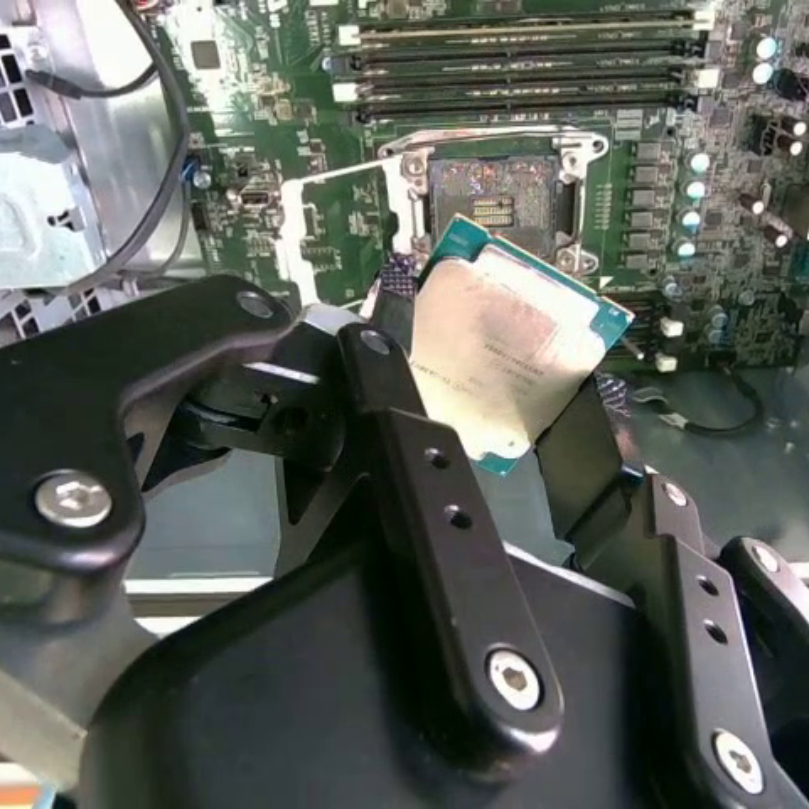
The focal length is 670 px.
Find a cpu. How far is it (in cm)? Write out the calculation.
Pixel: (503, 346)
Edges: (412, 305), (571, 397)
Size in pixels = sqrt((571 - 412)^2 + (397 - 305)^2) = 184 px
Physical size ≈ 4.1 cm
Distance from the camera = focal length * physical size / size in pixels = 670 * 4.1 / 184 = 14.9 cm
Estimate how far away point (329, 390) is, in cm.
10.6
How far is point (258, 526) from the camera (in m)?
0.264
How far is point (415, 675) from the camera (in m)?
0.065
